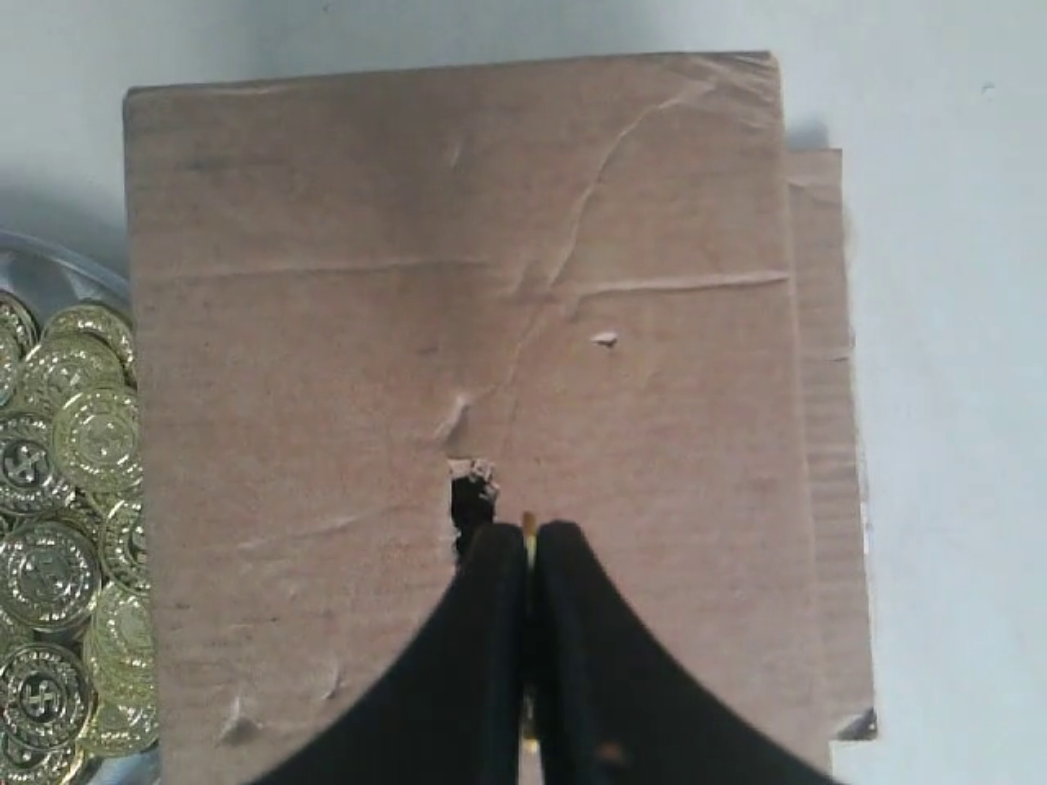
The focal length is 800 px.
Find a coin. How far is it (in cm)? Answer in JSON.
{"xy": [95, 424], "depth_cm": 25.5}
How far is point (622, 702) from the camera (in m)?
0.071
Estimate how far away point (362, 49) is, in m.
0.270
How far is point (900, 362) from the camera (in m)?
0.265
